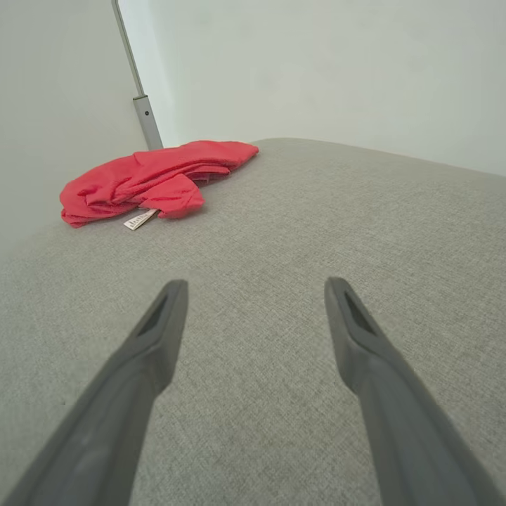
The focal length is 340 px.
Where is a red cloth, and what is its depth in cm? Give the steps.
Pixel: (144, 180)
Opposite edges: (62, 203), (230, 171)
Size in the image = sqrt((230 - 62)**2 + (203 - 171)**2) = 171 px
Physical size ~ 18.9 cm
Distance from the camera = focal length * physical size / size in the image = 340 * 18.9 / 171 = 37.6 cm
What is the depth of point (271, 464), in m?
0.14
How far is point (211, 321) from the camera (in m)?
0.21
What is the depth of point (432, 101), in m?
0.49
